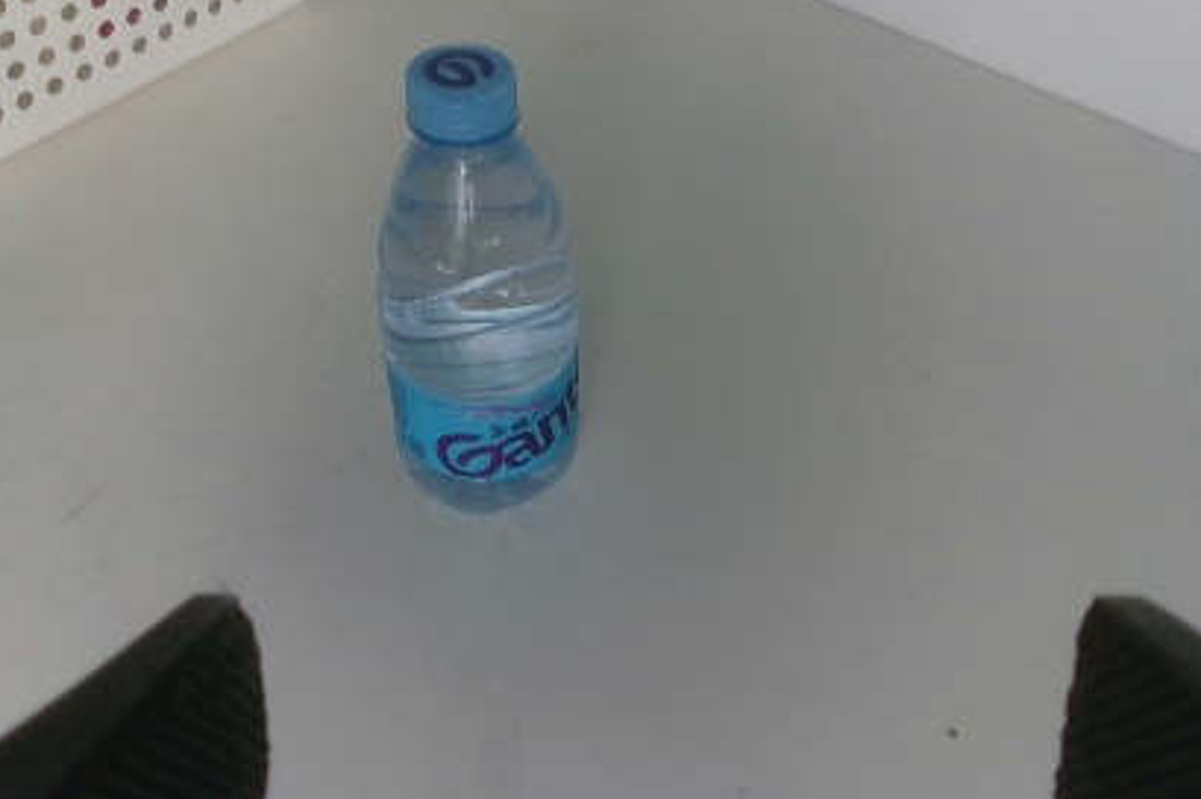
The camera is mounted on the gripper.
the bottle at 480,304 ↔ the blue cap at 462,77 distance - 0.069 meters
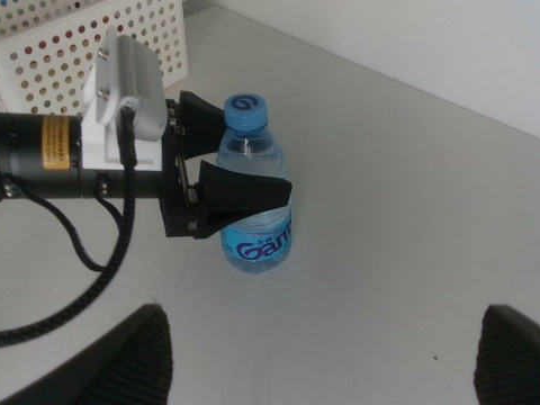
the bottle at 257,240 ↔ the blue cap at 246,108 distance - 0.117 meters
